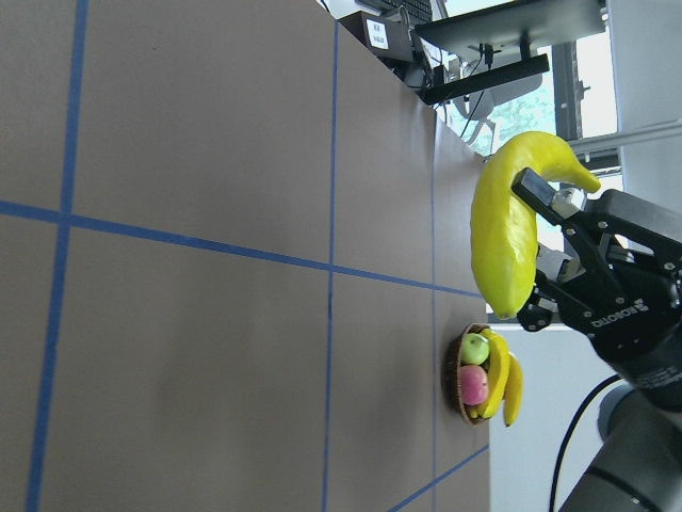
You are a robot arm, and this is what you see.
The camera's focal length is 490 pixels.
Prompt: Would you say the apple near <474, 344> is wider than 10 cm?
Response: no

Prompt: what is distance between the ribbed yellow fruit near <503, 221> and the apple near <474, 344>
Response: 85.7 cm

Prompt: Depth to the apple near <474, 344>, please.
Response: 110.7 cm

